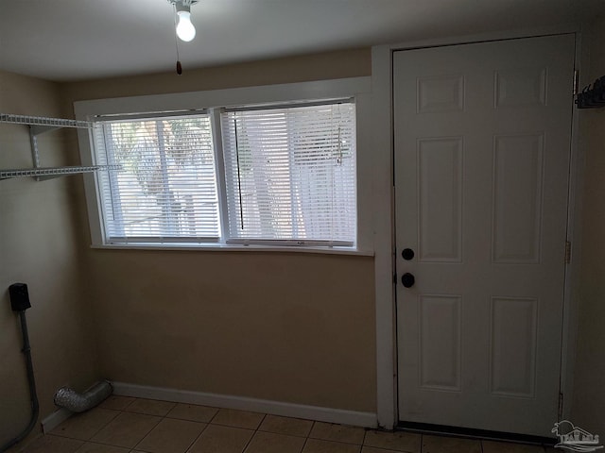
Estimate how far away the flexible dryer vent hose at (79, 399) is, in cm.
264.8
